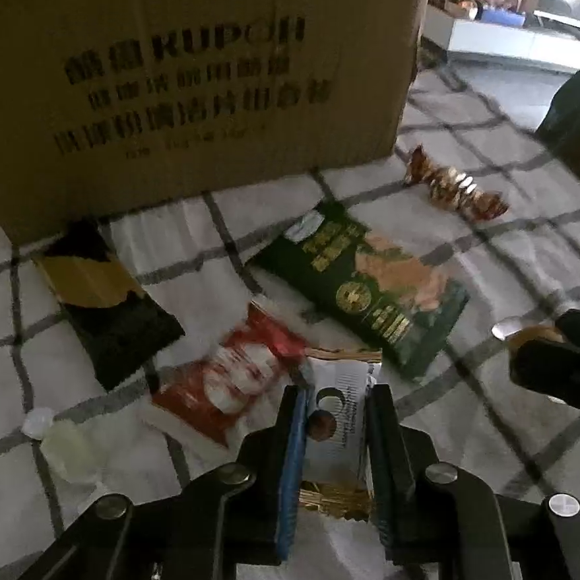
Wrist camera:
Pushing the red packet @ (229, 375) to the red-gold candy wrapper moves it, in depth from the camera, farther
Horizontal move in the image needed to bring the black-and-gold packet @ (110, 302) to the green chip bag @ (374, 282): right.
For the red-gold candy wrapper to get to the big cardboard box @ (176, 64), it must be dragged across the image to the left.
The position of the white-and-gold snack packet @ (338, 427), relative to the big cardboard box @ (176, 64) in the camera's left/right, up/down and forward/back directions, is 6.6cm right, 13.3cm down and 2.3cm back.
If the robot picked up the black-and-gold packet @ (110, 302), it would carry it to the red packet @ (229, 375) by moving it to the right in the frame.
